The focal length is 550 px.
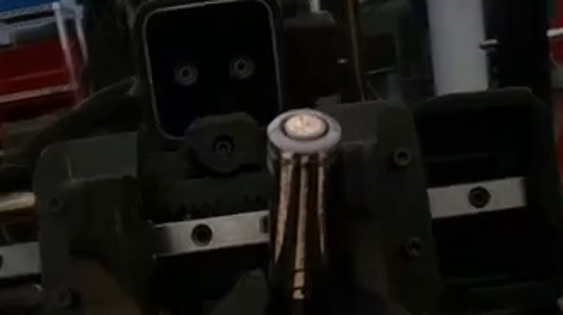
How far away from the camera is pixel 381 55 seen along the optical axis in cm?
430.1

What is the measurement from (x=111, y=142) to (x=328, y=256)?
0.078m

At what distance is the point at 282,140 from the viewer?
3.74 inches

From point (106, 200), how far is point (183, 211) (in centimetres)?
2.9

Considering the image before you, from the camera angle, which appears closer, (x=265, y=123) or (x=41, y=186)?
(x=41, y=186)

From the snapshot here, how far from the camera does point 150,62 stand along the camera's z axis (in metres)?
0.188

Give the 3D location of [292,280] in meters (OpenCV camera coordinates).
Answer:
(0.002, 0.022, 0.100)

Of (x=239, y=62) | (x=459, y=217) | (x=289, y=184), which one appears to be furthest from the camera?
(x=239, y=62)

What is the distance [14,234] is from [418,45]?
4.379 meters

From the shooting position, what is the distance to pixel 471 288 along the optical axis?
167mm

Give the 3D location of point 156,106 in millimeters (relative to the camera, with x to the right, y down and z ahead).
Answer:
(-43, -17, 189)

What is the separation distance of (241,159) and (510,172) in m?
0.083

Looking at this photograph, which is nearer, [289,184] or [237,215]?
[289,184]

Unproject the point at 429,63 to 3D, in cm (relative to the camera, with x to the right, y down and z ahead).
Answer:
(109.7, -69.7, 433.1)

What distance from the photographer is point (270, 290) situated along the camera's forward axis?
96mm

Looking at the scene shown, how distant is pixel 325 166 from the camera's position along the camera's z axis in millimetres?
94

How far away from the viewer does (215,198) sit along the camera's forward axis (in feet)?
0.537

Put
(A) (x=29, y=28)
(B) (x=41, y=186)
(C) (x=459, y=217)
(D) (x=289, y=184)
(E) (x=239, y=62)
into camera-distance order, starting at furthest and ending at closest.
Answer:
(A) (x=29, y=28) → (E) (x=239, y=62) → (C) (x=459, y=217) → (B) (x=41, y=186) → (D) (x=289, y=184)

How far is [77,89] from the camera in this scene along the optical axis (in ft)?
10.729

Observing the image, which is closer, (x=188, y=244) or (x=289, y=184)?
(x=289, y=184)

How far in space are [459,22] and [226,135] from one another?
436.8cm

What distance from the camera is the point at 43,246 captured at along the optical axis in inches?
5.43
